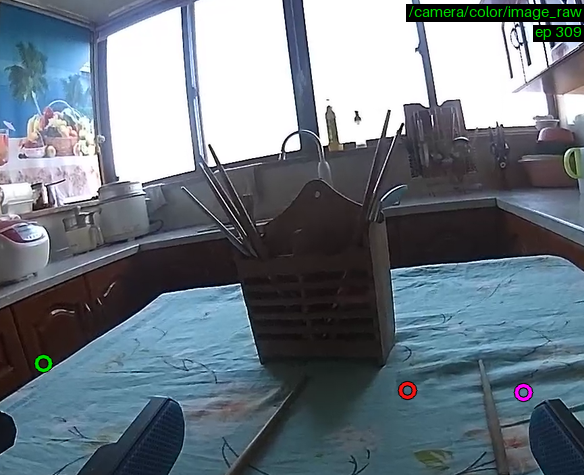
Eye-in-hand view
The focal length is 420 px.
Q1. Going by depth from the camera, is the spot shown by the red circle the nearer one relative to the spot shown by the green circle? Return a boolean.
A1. true

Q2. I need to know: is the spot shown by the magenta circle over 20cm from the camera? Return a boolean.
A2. true

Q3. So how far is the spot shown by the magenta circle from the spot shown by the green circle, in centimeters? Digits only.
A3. 131.3

